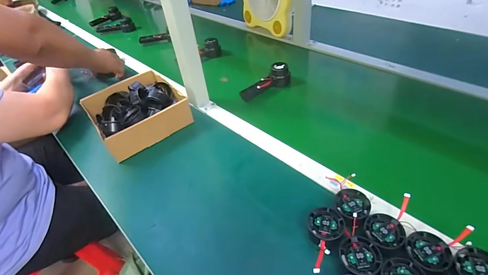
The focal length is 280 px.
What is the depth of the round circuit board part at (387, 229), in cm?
40.1
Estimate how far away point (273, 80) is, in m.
0.731
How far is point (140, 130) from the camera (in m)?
0.643
